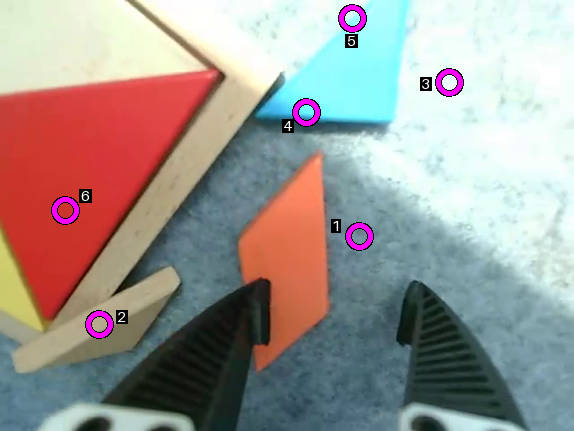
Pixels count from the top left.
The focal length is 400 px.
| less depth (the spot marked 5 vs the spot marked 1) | The spot marked 5 |
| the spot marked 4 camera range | 10.0 centimetres |
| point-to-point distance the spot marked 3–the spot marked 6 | 10.9 centimetres |
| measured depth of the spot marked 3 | 10.6 centimetres |
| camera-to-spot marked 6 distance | 11.1 centimetres |
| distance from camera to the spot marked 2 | 12.0 centimetres |
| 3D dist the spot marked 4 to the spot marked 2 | 8.6 centimetres |
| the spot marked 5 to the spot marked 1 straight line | 6.0 centimetres |
